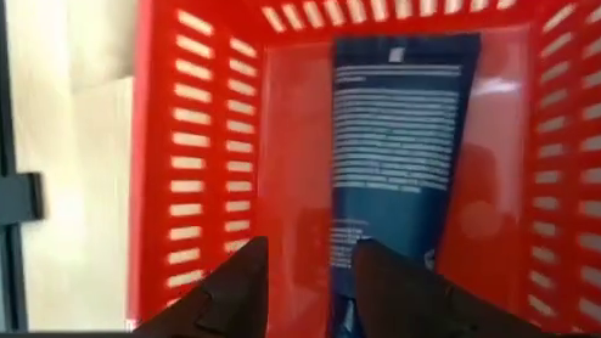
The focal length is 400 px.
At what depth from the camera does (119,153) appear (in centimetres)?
19.0

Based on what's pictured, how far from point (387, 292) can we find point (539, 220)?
7.9 centimetres

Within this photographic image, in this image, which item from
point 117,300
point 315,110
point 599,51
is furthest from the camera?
point 117,300

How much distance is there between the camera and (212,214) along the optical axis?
13.9 centimetres

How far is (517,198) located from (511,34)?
0.178 feet

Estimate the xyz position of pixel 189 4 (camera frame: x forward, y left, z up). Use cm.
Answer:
(12.5, 3.6, 5.2)

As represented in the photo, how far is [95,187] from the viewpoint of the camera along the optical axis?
0.638ft

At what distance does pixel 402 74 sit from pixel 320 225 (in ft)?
0.202

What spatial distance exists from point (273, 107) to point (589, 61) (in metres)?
0.102

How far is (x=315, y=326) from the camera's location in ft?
0.495

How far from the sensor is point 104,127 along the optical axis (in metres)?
0.193

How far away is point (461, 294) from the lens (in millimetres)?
72

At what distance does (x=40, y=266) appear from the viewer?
0.676ft

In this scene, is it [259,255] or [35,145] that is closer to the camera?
[259,255]

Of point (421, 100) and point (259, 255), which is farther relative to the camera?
point (421, 100)

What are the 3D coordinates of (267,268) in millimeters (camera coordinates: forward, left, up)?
(87, 8, -22)

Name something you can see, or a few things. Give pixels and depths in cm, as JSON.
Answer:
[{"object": "dark blue tube", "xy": [397, 172], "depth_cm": 13.6}]

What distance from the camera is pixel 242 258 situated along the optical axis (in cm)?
8.8
